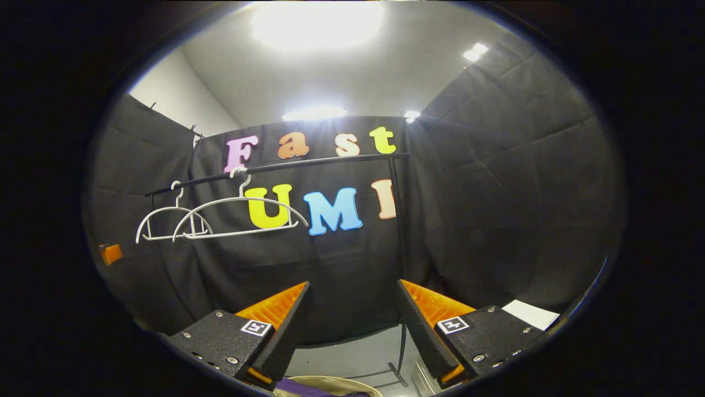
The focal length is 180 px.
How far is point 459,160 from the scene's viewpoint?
78.3 centimetres

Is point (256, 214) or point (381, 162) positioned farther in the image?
point (381, 162)

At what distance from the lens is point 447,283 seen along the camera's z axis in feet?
2.67

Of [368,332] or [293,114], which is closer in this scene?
[368,332]

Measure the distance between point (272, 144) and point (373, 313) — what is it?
1.49 m

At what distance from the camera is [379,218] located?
1.07m

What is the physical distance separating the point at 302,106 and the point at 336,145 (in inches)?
76.62

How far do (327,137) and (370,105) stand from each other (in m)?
2.00

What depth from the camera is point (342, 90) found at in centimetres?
212.8

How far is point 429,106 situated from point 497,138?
0.63 meters

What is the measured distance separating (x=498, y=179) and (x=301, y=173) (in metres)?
1.06

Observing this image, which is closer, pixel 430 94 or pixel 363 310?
pixel 363 310

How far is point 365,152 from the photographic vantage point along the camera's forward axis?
117.7 cm

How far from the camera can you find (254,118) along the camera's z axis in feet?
7.73

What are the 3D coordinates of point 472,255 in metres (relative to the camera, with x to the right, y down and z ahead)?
(0.576, 0.290, 0.682)

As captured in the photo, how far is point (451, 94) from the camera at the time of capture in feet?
2.44

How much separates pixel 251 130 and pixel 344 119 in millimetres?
726

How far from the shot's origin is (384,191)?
1098mm

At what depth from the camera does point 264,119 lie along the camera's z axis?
2.49 meters

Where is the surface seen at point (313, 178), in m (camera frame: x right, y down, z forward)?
(-0.249, -0.169, 1.060)

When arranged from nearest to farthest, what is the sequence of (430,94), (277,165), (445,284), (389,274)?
(277,165) → (445,284) → (389,274) → (430,94)

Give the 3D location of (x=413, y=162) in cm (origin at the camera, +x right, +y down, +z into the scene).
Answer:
(41.0, -30.9, 114.2)

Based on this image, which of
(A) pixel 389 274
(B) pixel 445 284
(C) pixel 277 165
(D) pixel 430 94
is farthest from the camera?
(D) pixel 430 94
